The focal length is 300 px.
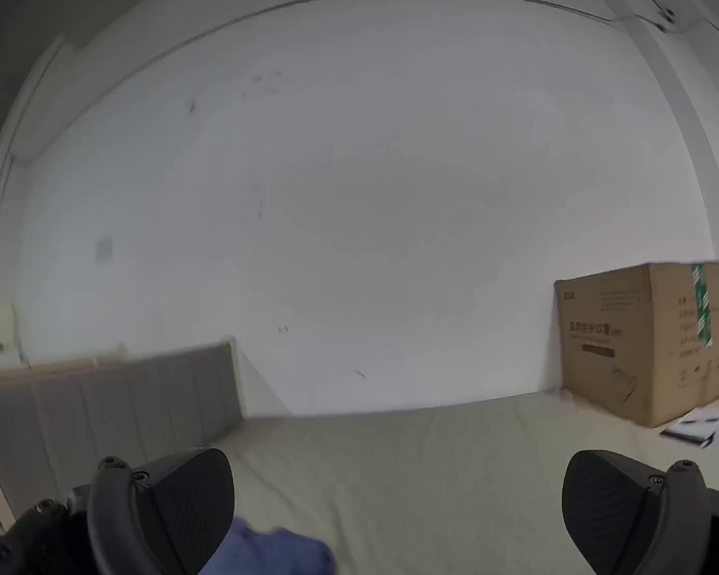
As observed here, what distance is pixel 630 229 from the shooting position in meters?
1.108

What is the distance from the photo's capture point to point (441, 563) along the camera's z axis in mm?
318

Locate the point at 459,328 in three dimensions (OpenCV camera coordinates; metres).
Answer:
(0.426, 0.175, 1.203)

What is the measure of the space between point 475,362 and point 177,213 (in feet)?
5.632

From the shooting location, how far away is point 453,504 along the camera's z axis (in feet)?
1.571

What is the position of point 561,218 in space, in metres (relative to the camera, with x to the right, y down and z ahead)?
(0.954, -0.353, 1.173)

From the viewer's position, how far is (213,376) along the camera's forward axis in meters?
1.104

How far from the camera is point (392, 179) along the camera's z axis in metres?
1.298

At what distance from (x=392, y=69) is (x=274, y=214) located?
102.5 cm

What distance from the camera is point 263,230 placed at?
4.477ft

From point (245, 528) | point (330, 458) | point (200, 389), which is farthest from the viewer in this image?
point (200, 389)

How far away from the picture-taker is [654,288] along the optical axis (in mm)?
536

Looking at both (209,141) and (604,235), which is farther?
(209,141)

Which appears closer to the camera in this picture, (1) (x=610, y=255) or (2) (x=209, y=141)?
(1) (x=610, y=255)

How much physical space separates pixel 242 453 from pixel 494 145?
1685 millimetres

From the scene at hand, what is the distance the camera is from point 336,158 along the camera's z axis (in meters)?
1.345

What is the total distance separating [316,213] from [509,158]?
3.164ft

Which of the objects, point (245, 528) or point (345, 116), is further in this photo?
point (345, 116)

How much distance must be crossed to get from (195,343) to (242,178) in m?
0.867

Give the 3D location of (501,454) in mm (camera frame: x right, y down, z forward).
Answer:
(370, 447, 642)

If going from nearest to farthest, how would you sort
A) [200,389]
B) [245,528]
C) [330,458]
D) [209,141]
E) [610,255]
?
[245,528] → [330,458] → [200,389] → [610,255] → [209,141]

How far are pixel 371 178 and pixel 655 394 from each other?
4.519 ft

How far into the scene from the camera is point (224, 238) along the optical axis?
139.2cm
